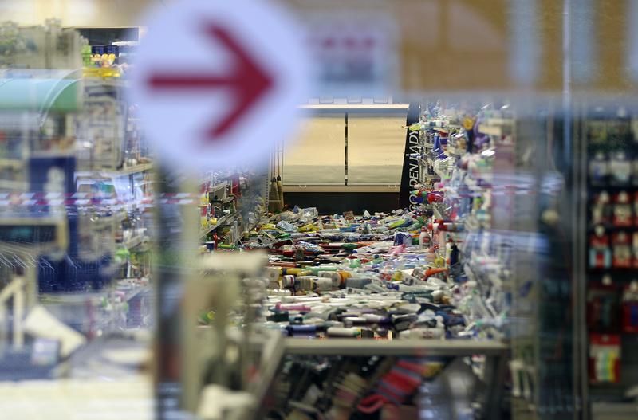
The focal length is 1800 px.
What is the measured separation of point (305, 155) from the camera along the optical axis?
101 ft

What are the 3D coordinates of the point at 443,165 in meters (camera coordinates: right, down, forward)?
(1.13, -0.40, 16.34)

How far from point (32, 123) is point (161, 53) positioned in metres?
1.02

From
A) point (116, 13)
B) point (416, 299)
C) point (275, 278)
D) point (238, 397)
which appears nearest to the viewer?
point (238, 397)

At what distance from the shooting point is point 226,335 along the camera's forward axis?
19.2 feet

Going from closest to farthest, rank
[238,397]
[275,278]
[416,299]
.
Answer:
[238,397] → [416,299] → [275,278]

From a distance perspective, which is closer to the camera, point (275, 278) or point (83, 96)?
point (83, 96)

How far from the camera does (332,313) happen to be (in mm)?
10609

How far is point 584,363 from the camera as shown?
7.59 m

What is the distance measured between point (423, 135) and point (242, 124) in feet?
64.8

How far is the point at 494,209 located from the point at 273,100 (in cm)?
316

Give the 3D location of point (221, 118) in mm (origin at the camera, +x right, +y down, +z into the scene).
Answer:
(-326, -306, 6016)

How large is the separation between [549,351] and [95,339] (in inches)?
74.7

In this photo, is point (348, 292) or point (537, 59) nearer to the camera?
point (537, 59)

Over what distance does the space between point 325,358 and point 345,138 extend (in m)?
24.3

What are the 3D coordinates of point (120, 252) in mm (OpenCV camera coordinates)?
(-821, 174, 7441)

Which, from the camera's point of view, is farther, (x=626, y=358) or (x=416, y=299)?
(x=416, y=299)

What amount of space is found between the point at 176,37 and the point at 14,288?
167cm

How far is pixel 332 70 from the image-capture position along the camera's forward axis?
677 centimetres

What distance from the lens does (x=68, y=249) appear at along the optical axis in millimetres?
7477

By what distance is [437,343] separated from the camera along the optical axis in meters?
8.19

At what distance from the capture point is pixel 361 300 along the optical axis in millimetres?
11641

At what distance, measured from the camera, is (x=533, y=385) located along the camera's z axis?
7711 millimetres
